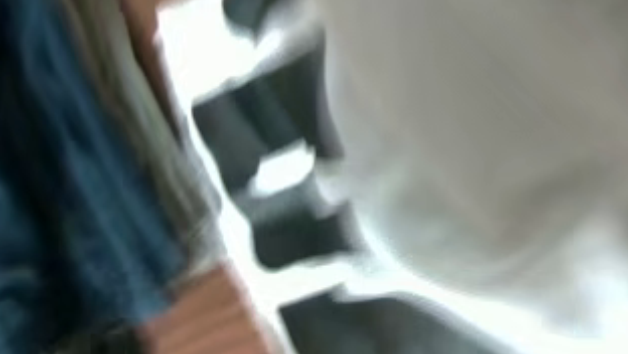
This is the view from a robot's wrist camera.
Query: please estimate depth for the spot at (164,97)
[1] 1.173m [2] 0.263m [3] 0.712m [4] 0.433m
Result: [2] 0.263m
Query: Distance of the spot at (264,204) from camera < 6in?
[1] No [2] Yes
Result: [1] No
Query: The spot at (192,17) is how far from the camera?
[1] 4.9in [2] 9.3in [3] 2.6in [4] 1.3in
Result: [2] 9.3in
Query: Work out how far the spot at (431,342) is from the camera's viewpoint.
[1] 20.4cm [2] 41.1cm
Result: [1] 20.4cm
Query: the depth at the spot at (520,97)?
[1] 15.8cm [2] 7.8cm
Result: [1] 15.8cm
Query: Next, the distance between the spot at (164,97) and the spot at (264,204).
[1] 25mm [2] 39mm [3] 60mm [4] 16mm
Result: [3] 60mm
